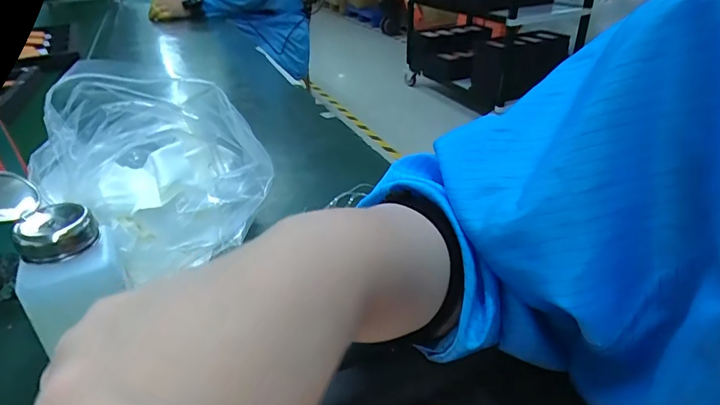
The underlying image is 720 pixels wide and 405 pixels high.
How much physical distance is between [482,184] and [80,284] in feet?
0.753

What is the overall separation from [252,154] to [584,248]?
0.902 feet

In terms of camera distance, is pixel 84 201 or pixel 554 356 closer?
pixel 554 356

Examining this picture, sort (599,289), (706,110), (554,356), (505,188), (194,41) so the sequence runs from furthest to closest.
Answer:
(194,41), (554,356), (505,188), (599,289), (706,110)

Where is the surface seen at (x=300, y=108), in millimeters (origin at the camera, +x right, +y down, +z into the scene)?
(-95, -150, 693)

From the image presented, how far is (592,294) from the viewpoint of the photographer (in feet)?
0.565

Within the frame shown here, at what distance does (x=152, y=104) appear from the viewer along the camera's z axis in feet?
1.170

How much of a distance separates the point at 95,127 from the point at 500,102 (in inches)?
92.49

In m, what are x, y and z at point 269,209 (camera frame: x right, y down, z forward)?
(-0.097, 0.007, 0.466)

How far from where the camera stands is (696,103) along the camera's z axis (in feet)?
0.506

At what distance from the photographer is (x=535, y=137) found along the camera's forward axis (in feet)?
0.692

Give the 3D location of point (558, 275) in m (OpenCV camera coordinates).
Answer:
(0.079, 0.029, 0.173)

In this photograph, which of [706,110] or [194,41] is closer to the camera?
[706,110]

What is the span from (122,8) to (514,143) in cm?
199.6

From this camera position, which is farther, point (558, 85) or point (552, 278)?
point (558, 85)

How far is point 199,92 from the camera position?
13.86 inches

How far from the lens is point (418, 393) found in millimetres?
251

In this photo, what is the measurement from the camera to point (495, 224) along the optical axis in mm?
195

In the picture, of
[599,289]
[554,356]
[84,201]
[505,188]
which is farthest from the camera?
[84,201]

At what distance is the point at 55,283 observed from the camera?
0.243m

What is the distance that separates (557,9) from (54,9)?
2.591m

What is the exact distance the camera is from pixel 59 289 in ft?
0.800

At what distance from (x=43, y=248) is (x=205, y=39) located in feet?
4.458
